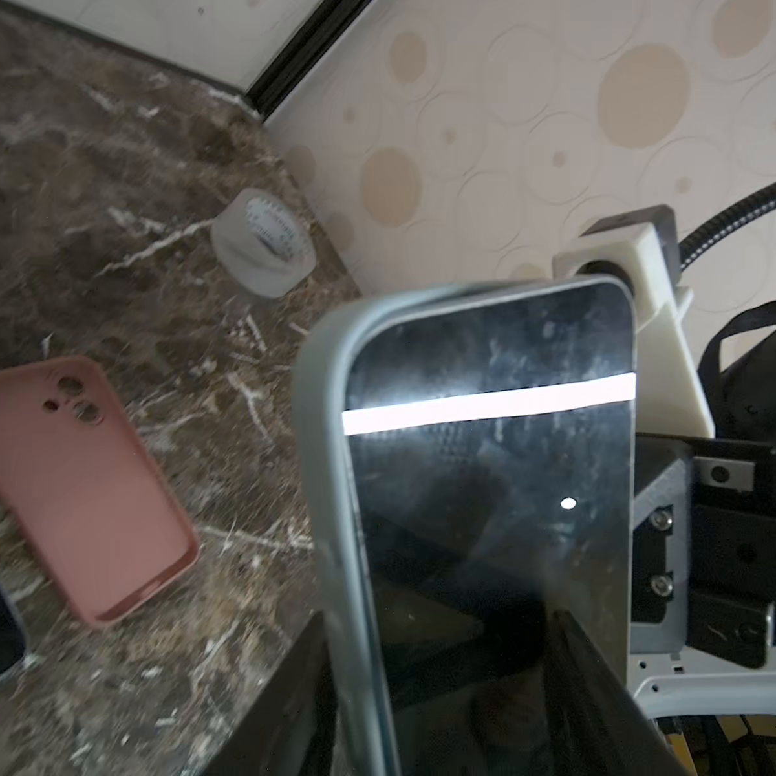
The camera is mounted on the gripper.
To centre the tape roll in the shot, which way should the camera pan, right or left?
Left.

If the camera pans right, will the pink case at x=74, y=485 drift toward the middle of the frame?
No.

